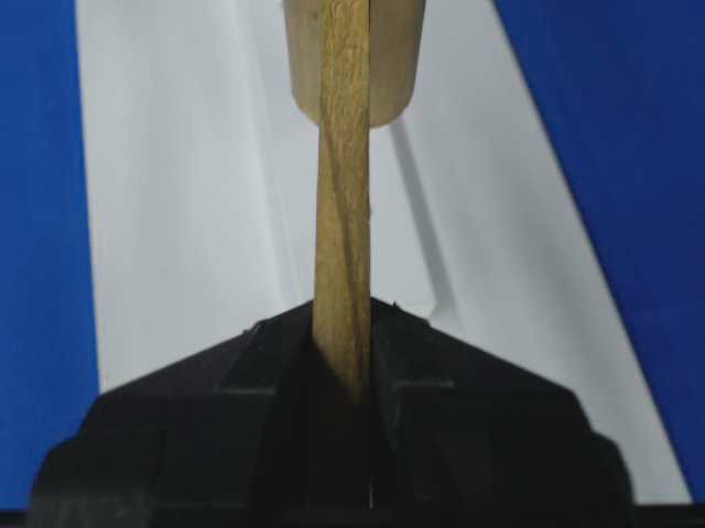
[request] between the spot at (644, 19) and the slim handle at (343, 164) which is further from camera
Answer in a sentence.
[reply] For the spot at (644, 19) versus the slim handle at (343, 164), the deeper object is the spot at (644, 19).
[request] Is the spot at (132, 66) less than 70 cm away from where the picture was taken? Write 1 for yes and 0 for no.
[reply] 1
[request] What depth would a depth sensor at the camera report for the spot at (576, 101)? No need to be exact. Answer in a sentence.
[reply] Relative to the camera, the spot at (576, 101) sits at a depth of 37 cm.
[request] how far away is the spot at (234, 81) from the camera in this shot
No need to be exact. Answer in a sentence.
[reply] In camera coordinates, the spot at (234, 81) has a depth of 36 cm.
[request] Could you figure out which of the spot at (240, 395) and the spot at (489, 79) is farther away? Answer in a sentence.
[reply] Ranking the spot at (240, 395) and the spot at (489, 79) by depth, the farther comes out as the spot at (489, 79).
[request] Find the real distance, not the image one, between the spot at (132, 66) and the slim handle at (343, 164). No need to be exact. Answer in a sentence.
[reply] The vector from the spot at (132, 66) to the slim handle at (343, 164) has a length of 26 cm.
